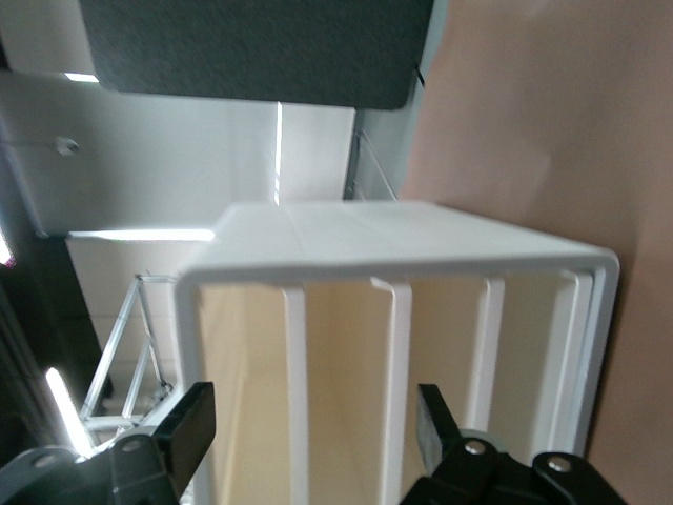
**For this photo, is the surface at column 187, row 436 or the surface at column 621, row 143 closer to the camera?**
the surface at column 187, row 436

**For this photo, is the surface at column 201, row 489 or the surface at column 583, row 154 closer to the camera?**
the surface at column 201, row 489

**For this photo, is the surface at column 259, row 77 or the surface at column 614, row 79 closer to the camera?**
the surface at column 614, row 79

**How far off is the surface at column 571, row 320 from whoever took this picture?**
~29.4cm

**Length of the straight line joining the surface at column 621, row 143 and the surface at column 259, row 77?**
~259.8cm

